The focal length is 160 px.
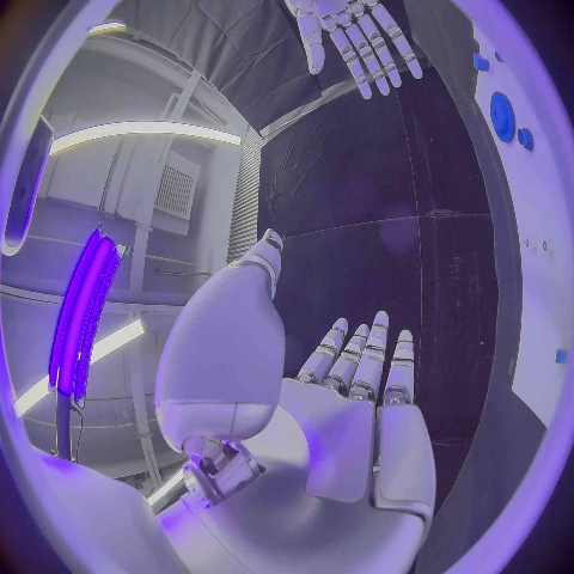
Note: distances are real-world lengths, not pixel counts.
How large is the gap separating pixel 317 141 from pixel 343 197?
398 millimetres

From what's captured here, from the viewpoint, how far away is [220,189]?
1816 mm

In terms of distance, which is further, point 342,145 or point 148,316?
point 148,316

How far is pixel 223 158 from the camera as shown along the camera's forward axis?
1.829 meters

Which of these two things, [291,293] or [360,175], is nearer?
[360,175]

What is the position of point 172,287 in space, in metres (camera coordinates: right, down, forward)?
(-1.452, -0.010, 1.740)

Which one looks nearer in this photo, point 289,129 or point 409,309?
point 409,309

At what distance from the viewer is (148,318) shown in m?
1.399

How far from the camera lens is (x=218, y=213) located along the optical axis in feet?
5.868

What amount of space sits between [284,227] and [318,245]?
1.013 ft

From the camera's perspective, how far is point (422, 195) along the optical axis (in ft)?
1.594

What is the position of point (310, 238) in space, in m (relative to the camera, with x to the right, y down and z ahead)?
(0.115, -0.219, 0.874)

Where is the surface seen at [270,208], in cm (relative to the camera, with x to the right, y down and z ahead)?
(-13.4, -46.7, 113.5)

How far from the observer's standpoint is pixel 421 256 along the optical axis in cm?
50.6

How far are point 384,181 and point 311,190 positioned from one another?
1.377 feet

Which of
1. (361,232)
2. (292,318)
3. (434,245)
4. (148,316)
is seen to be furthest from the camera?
(148,316)

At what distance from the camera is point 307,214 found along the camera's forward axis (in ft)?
2.964

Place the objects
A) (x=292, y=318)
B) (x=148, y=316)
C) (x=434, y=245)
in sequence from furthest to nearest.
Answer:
(x=148, y=316)
(x=292, y=318)
(x=434, y=245)

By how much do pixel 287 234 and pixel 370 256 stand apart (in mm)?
533

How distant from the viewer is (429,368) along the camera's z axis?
0.444 meters

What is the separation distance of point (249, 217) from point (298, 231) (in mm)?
658

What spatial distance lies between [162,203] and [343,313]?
2.170m

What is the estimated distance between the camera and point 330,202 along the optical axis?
804mm
